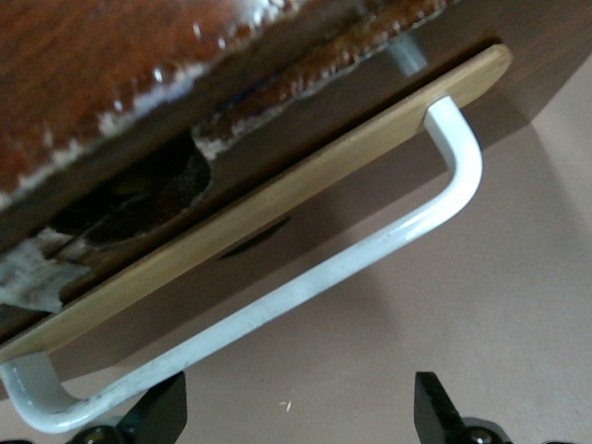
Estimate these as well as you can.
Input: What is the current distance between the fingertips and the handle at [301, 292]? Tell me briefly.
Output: Roughly 7.0 cm.
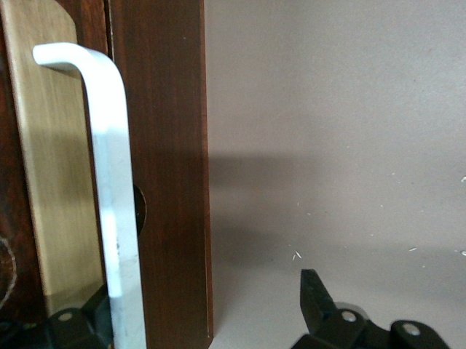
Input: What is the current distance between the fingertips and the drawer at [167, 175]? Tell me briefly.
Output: Roughly 8.2 cm.
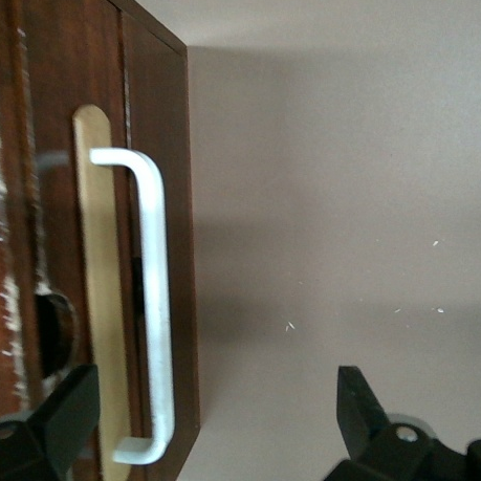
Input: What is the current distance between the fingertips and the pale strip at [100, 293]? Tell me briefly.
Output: Roughly 7.9 cm.
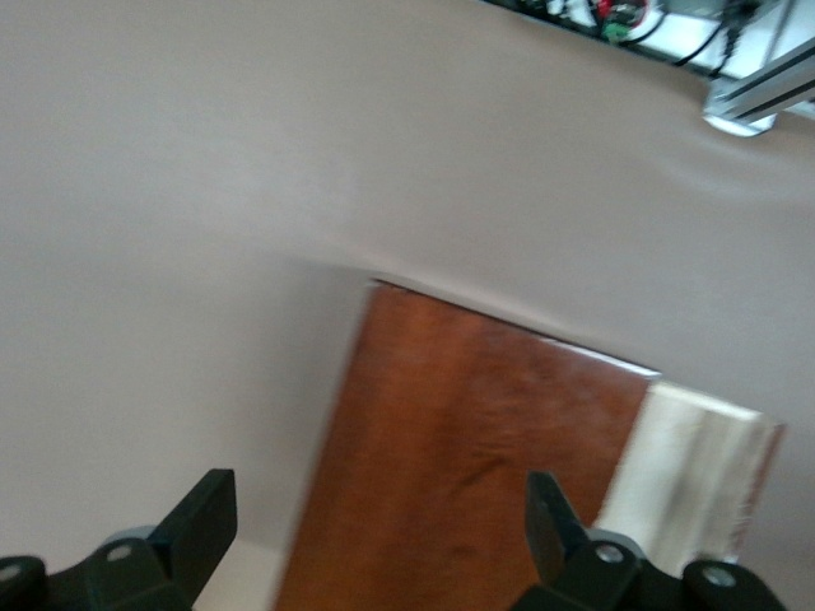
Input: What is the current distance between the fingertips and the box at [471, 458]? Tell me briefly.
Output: Roughly 27.9 cm.
